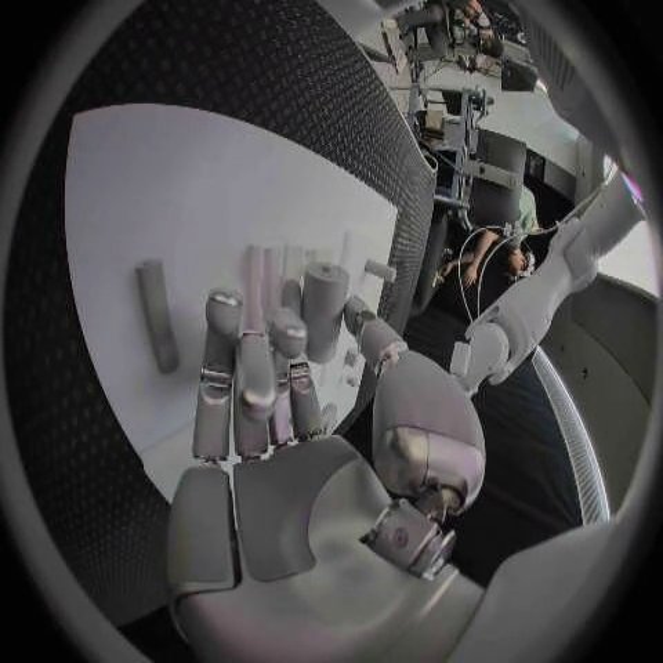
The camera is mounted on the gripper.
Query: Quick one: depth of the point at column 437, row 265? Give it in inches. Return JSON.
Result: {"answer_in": 50.3}
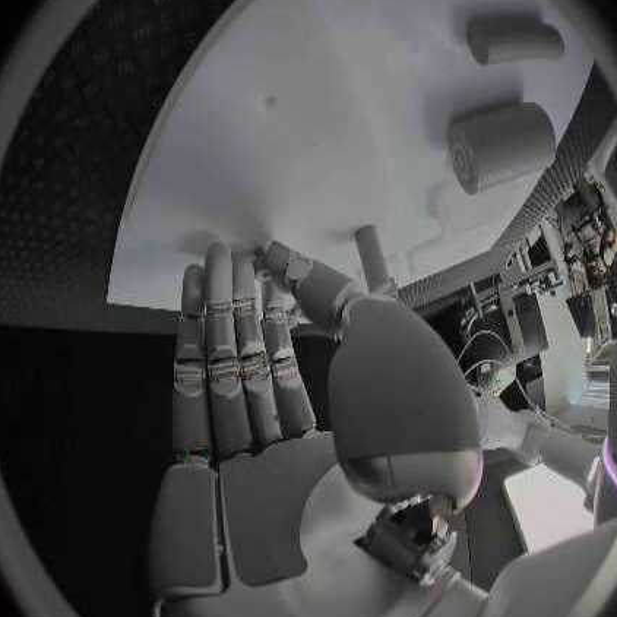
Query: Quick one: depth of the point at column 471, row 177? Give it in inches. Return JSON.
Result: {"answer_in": 2.8}
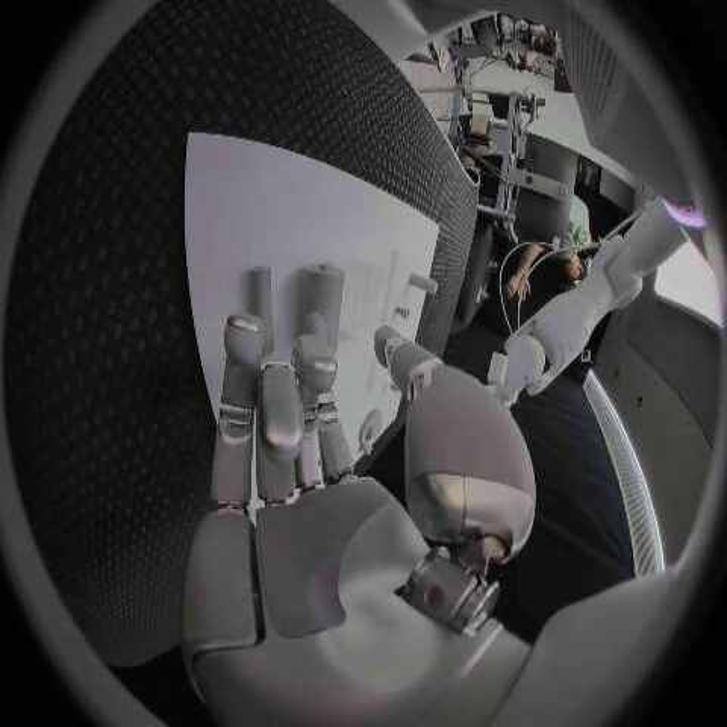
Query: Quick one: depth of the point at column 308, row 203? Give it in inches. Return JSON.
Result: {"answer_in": 5.3}
